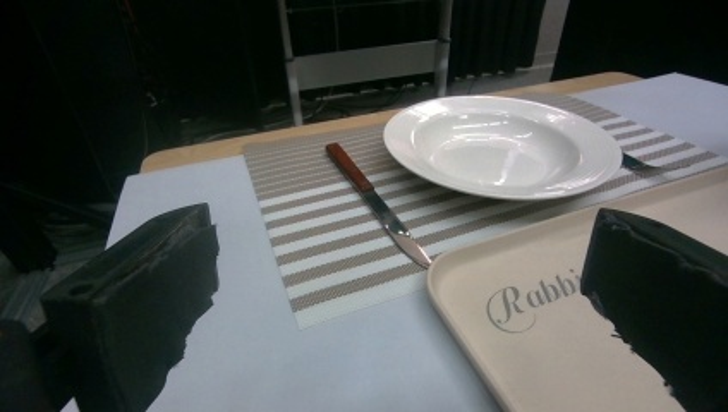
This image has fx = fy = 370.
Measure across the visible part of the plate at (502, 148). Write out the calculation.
True span ≈ 20.6 cm
Opposite edges: (387, 147), (618, 147)
Span in pixels = 618 − 387 = 231 px
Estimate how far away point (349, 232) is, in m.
0.301
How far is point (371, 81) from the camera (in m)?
2.304
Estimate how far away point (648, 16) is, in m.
1.101
